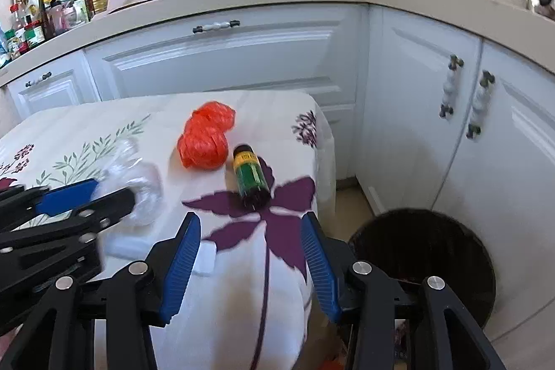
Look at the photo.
If the robot picked up the black trash bin at pixel (412, 244), it would carry it to the orange bag at pixel (202, 144) by moving it to the left in the frame.
Moving the black trash bin at pixel (412, 244) over to the bottle at pixel (253, 189) requires a horizontal shift in the frame to the left.
toward the orange bag at pixel (202, 144), the camera-relative depth direction for the black trash bin at pixel (412, 244): closer
Compared with the bottle at pixel (253, 189), the black trash bin at pixel (412, 244) is, in distance from the camera, farther.
In image terms, the vertical direction the black trash bin at pixel (412, 244) must move to reach the orange bag at pixel (202, 144) is up.
